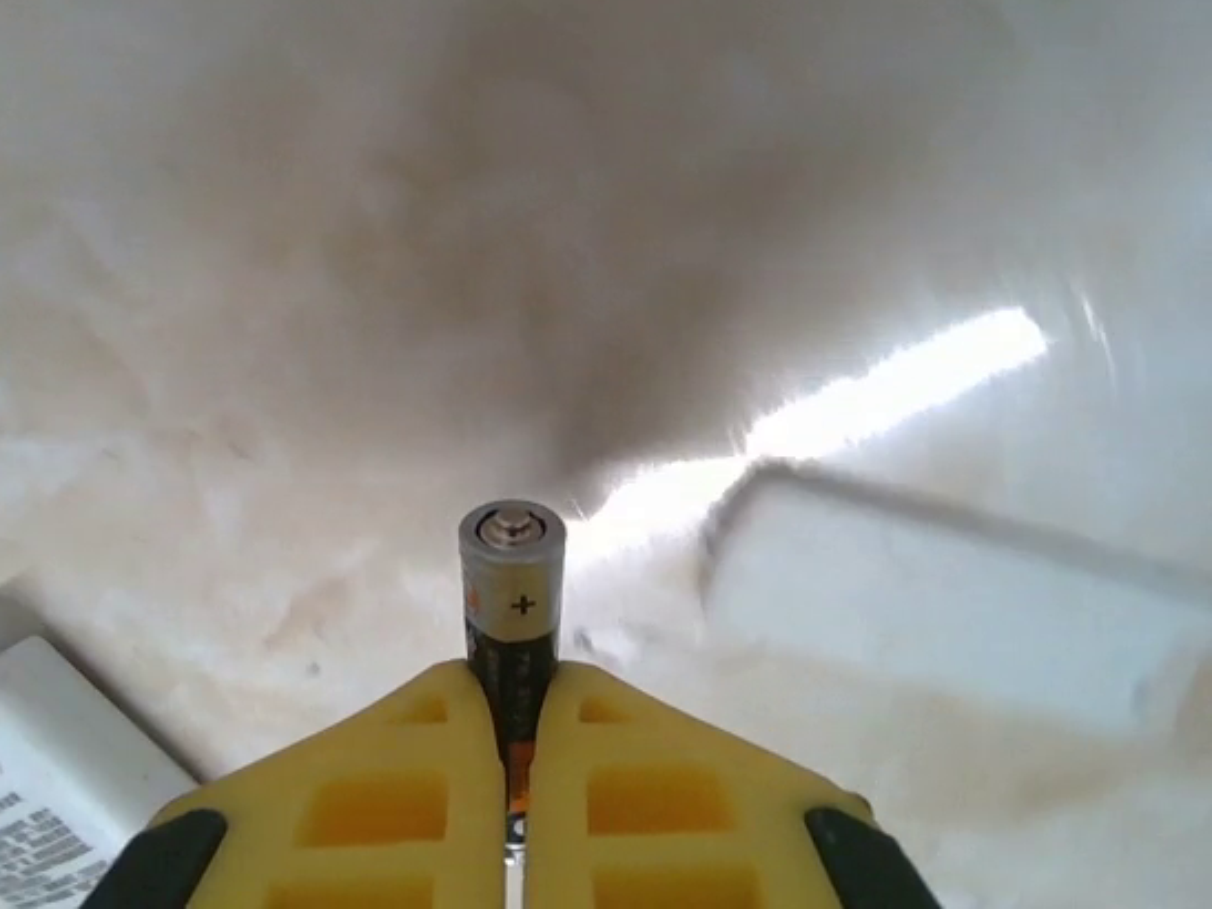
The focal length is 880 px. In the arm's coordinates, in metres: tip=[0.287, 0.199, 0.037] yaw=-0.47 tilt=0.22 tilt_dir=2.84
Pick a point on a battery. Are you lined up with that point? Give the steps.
Battery: at (510, 542)
Spot straight below the gripper: (553, 544)
Offset right in the image ≈ 0.000 m
Offset up in the image ≈ 0.024 m
Image right, in the arm's axes = (cos(yaw), sin(yaw)) = (cos(-0.47), sin(-0.47)) = (0.892, -0.453)
Image up, in the arm's axes = (-sin(yaw), cos(yaw)) = (0.453, 0.892)
Move = offset right · image right + offset up · image up = 0.000 · (0.892, -0.453) + 0.024 · (0.453, 0.892) = (0.011, 0.021) m
New position = tip + move = (0.287, 0.199) + (0.011, 0.021) = (0.298, 0.220) m
Distance to move = √(0.011² + 0.021²) = 0.024 m
Lined up (within 0.02 m)? 0.024 ≥ 0.02, so no
